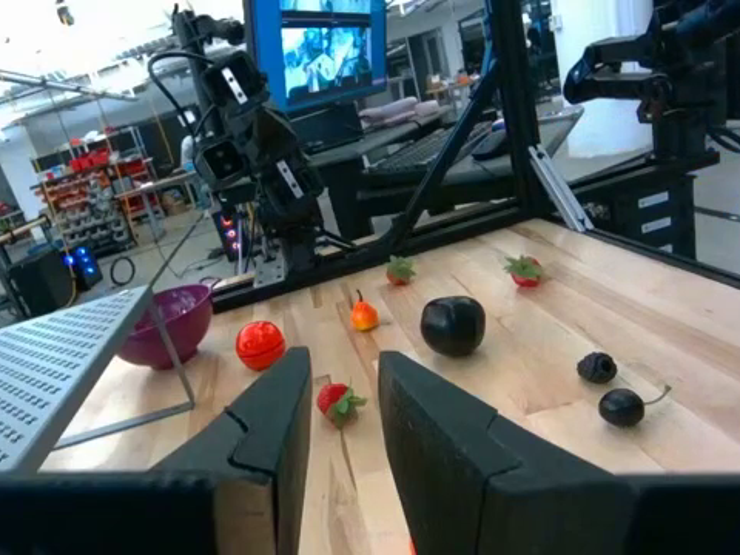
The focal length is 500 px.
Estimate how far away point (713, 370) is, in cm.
36.6
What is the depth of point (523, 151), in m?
0.76
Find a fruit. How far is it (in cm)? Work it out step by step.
Location: (454, 315)
Endpoints: (421, 326), (484, 326)
Apparent size = 484 - 421 = 63 px
Actual size: about 5.7 cm
Depth = focal length * actual size / apparent size = 500 * 5.7 / 63 = 45.2 cm
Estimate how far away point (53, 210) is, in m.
4.25
